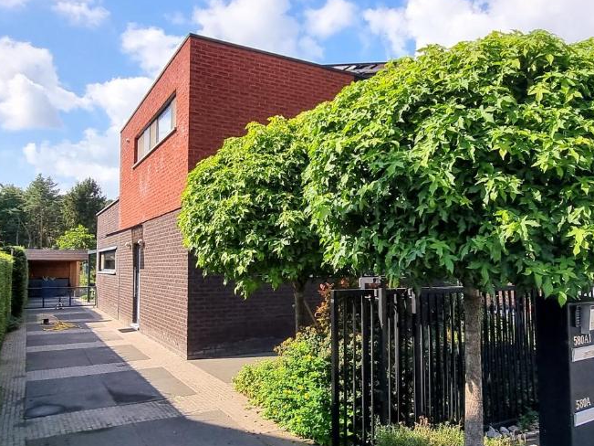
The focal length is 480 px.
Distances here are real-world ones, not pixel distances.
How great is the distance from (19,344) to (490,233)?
11542 mm

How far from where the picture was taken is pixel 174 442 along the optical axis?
4897 millimetres

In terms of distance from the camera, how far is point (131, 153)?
14394 millimetres

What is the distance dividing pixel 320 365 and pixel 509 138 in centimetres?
312

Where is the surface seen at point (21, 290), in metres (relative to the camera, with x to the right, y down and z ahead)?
(-8.91, 2.18, 16.21)

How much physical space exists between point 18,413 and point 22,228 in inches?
2118

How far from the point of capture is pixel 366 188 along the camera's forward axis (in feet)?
9.73

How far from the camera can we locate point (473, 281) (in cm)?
306

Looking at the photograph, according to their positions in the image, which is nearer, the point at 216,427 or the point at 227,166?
the point at 216,427

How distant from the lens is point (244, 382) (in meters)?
6.63

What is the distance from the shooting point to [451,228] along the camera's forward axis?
2930mm

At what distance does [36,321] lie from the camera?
15965mm

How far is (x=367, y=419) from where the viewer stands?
4.46 m

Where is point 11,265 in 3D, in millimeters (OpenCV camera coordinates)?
(-7877, 1174, 13849)

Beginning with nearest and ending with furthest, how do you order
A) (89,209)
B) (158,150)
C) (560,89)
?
(560,89) → (158,150) → (89,209)

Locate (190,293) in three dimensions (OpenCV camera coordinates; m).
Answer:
(-1.91, 1.27, 8.81)

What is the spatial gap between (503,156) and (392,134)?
0.68m

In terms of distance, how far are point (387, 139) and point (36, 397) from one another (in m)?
6.22

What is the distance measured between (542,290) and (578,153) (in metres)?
0.80

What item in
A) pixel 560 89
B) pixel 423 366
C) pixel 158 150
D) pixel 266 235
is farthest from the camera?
pixel 158 150

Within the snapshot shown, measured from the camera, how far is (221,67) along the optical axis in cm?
939

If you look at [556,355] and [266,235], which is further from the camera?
[266,235]

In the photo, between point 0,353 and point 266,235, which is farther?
point 0,353
